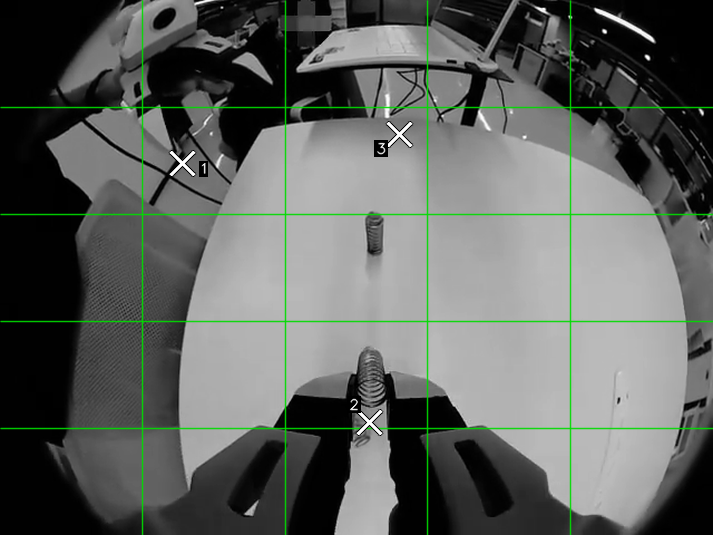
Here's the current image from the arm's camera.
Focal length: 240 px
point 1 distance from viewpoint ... 161.1 centimeters
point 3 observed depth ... 33.1 centimeters
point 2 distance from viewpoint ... 17.8 centimeters
